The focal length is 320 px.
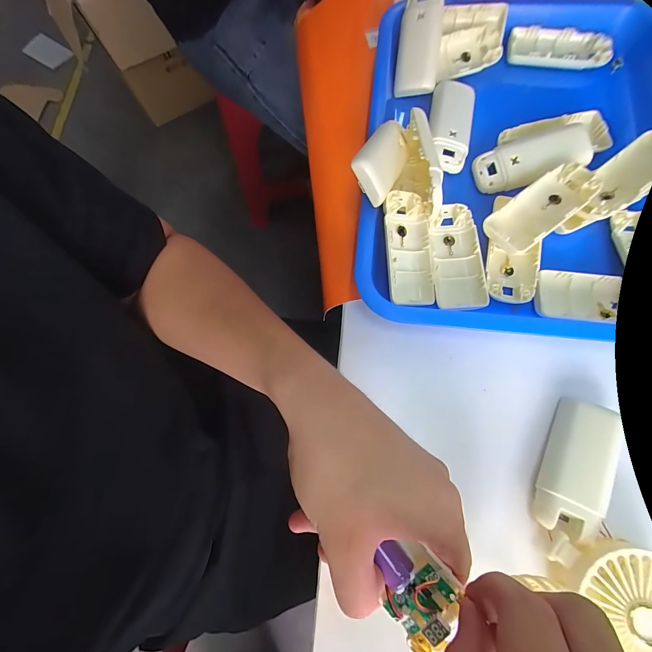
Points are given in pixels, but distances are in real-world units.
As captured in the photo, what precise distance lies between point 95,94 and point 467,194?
1623 mm

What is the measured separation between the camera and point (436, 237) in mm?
316

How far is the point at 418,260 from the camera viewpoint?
30.0 centimetres

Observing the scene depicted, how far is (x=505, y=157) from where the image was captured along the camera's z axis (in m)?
0.31

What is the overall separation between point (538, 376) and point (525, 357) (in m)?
0.02

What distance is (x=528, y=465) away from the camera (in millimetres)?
264

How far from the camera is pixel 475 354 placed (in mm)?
287

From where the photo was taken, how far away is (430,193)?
0.27 meters

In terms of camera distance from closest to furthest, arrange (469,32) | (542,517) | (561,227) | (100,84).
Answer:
(542,517)
(561,227)
(469,32)
(100,84)

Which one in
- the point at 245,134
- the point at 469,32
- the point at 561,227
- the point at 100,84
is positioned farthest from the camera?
the point at 100,84

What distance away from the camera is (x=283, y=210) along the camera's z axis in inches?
47.62

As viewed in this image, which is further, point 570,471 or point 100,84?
point 100,84

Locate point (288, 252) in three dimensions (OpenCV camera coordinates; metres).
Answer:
(-0.161, -0.319, 1.372)

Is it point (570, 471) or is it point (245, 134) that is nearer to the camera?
point (570, 471)

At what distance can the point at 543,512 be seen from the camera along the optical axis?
0.25m

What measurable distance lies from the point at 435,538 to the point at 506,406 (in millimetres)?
166

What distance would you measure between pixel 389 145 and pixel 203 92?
114.7cm

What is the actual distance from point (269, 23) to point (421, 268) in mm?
562

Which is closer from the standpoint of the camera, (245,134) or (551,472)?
(551,472)

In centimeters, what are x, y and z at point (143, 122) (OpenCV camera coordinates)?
(-74.4, -82.9, 129.3)

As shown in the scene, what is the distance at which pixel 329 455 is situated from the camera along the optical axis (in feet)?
0.53

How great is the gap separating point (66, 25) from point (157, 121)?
33.2 centimetres

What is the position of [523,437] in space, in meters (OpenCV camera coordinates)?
(0.169, 0.095, 0.272)
